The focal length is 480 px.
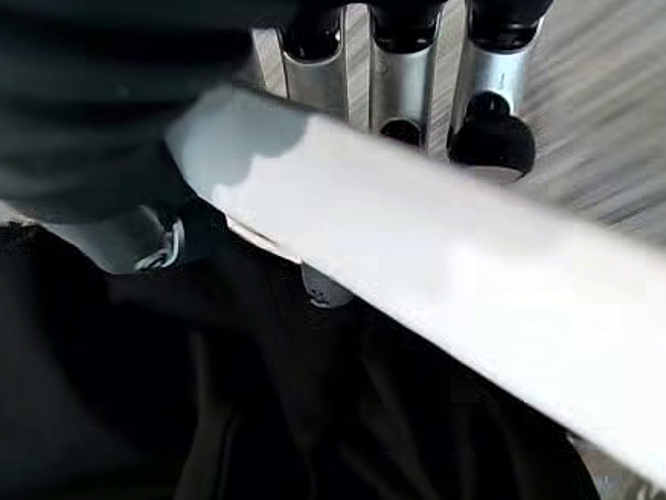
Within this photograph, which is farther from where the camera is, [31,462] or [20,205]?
[31,462]

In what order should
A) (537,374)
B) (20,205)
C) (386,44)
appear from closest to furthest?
1. (537,374)
2. (20,205)
3. (386,44)

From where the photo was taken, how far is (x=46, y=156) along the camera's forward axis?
6.5 centimetres

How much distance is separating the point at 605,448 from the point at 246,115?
0.070 metres

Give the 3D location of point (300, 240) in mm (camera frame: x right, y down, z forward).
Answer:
(-5, -2, 79)

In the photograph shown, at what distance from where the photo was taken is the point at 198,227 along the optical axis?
0.324 ft

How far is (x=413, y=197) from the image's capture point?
0.219 feet

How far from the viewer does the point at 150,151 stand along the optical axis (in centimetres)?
7.6

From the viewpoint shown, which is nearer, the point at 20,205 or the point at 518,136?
the point at 20,205

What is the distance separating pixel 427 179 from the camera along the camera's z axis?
6.8 cm

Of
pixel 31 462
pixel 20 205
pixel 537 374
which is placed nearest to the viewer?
pixel 537 374

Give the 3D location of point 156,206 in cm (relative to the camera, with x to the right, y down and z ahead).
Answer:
(-3.2, -0.8, 8.9)

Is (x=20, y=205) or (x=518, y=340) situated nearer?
(x=518, y=340)

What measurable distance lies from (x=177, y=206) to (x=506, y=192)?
5.9 centimetres

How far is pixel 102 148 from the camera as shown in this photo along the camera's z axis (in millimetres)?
66

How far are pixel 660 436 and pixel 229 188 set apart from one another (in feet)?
0.227

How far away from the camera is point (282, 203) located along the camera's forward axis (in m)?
0.077

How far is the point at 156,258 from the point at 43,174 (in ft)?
0.099

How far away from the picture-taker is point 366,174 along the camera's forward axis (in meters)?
0.070

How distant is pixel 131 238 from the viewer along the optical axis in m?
0.091

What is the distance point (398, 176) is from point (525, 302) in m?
0.024

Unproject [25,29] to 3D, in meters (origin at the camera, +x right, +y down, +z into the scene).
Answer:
(-0.030, -0.022, 0.049)
